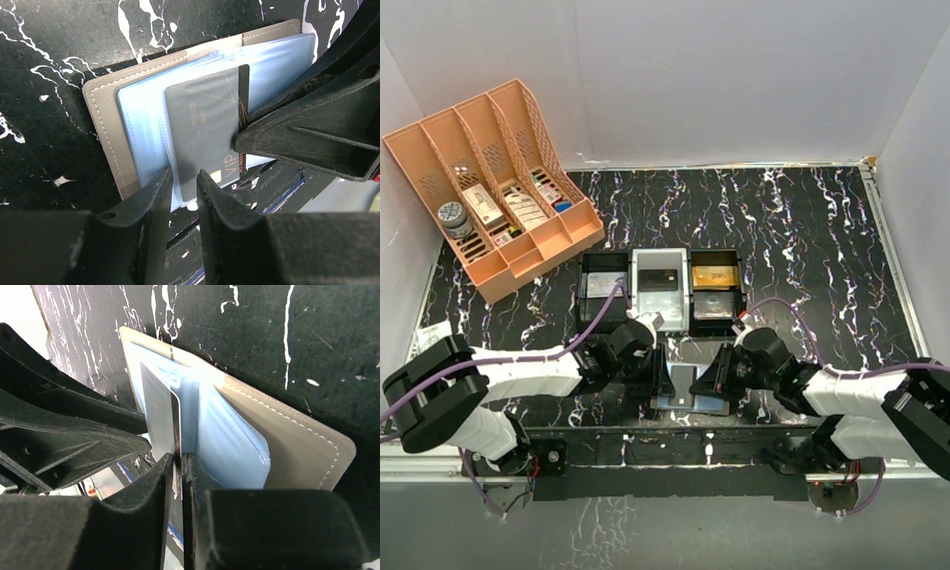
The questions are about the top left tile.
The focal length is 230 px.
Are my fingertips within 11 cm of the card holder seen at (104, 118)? yes
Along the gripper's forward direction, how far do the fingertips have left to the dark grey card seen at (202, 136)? 1.3 cm
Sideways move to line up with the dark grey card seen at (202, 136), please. right by 1.2 cm
